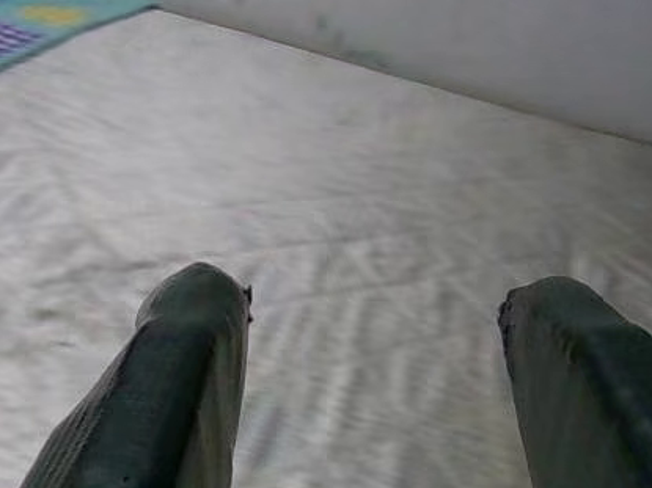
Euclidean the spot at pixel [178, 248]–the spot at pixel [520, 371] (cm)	65.0
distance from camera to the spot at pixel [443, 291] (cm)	74.2
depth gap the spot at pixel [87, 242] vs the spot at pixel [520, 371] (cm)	60.2
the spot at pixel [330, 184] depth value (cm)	89.2
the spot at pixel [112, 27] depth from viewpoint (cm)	122.3
